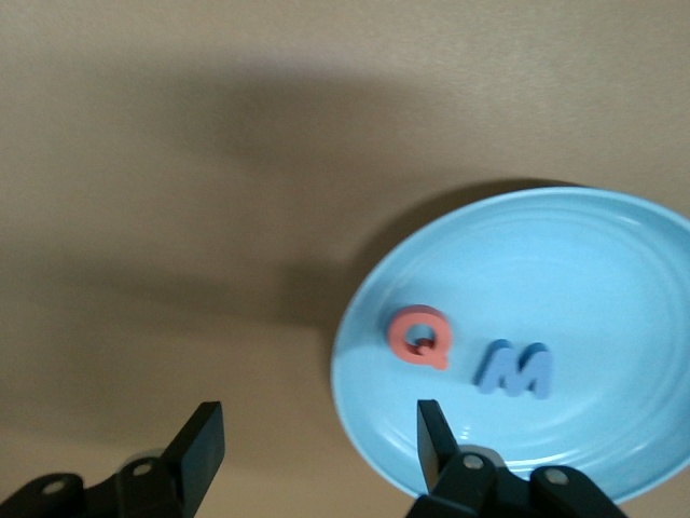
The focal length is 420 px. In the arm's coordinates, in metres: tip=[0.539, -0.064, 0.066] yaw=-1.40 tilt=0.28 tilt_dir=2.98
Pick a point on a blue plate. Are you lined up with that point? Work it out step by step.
Blue plate: at (604, 260)
Where the gripper would land: (333, 346)
Error right in the picture ≈ 0.130 m
Error up in the picture ≈ 0.042 m
Picture right, in the arm's axes = (cos(yaw), sin(yaw)) = (cos(-1.40), sin(-1.40)) = (0.170, -0.985)
Picture up, in the arm's axes = (-sin(yaw), cos(yaw)) = (0.985, 0.170)
Move = error right × picture right + error up × picture up = 0.130 × (0.170, -0.985) + 0.042 × (0.985, 0.170) = (0.063, -0.121) m
New position = tip + move = (0.539, -0.064) + (0.063, -0.121) = (0.602, -0.185) m
Distance to move = √(0.063² + (-0.121)²) = 0.136 m
Lined up (within 0.02 m)? 0.136 ≥ 0.02, so no
